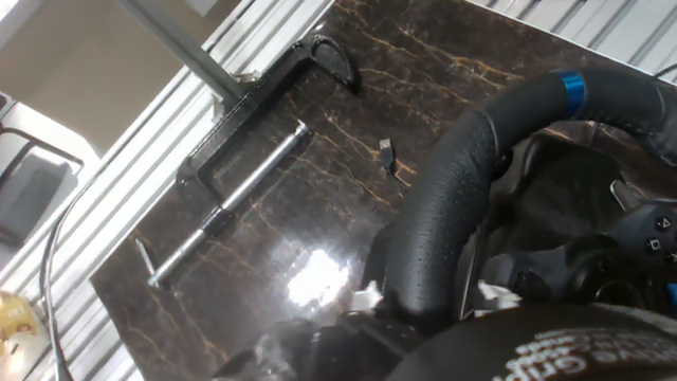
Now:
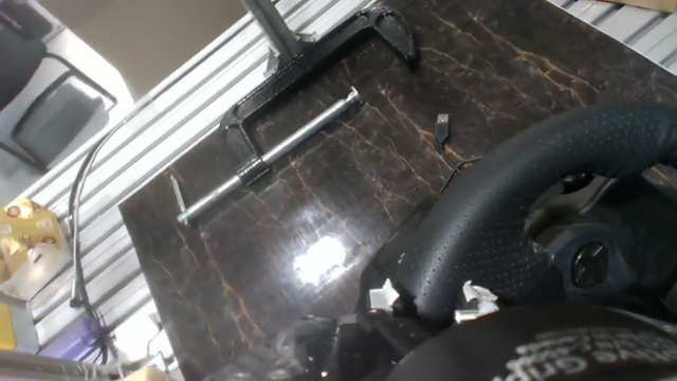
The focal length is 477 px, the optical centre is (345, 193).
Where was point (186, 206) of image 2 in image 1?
[155, 268]
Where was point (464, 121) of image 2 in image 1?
[412, 135]
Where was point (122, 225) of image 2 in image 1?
[96, 298]
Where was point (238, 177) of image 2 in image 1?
[201, 229]
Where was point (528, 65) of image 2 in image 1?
[463, 69]
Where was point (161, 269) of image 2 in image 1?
[141, 337]
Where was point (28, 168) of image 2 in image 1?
[6, 248]
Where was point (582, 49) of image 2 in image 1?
[511, 45]
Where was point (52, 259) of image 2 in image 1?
[30, 347]
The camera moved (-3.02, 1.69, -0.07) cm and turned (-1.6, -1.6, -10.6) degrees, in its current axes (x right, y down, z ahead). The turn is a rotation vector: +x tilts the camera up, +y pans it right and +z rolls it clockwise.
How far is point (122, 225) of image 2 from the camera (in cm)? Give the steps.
Match in image 1: (96, 298)
Lens distortion: small
Corrected for the turn = (96, 298) rotated by (1.6, 1.6, 10.6) degrees = (100, 237)
Shift in x = 100 − 122 = -22 px
Pixels from centre = 100 − 345 = -245 px
Depth = (focal length × move right − pixels from centre × move ahead) ÷ shift = (477 × (-3.02) − (-245) × (-0.07)) ÷ (-22) = (-1440.54 − 17.15) ÷ (-22) = -1457.69 ÷ (-22) = 66.3 cm
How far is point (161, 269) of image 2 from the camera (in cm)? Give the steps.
Match in image 1: (141, 337)
Lens distortion: small
Corrected for the turn = (141, 337) rotated by (1.6, 1.6, 10.6) degrees = (137, 283)
Shift in x = 137 − 161 = -24 px
Pixels from centre = 137 − 345 = -208 px
Depth = (focal length × move right − pixels from centre × move ahead) ÷ shift = (477 × (-3.02) − (-208) × (-0.07)) ÷ (-24) = (-1440.54 − 14.56) ÷ (-24) = -1455.1 ÷ (-24) = 60.6 cm
